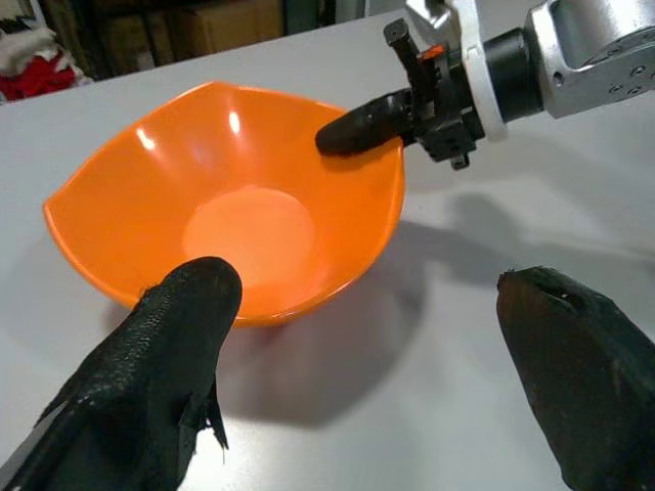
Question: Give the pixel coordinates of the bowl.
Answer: (235, 205)

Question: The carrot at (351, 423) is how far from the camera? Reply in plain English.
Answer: I can't find the carrot in this picture.

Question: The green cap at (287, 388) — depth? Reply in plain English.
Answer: I don't see any green cap in this image.

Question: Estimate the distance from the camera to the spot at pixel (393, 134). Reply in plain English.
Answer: 0.254 metres from the camera.

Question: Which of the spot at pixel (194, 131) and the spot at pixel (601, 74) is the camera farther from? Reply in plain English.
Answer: That's the spot at pixel (194, 131).

